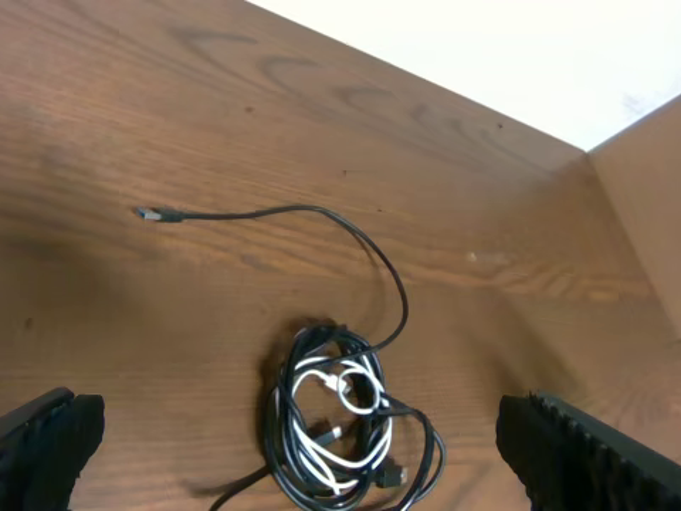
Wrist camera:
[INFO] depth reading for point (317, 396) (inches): 14.1
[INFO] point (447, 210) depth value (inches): 23.3
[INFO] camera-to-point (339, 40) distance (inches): 24.2
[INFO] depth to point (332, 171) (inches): 19.3
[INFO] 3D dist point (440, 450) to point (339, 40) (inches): 20.1
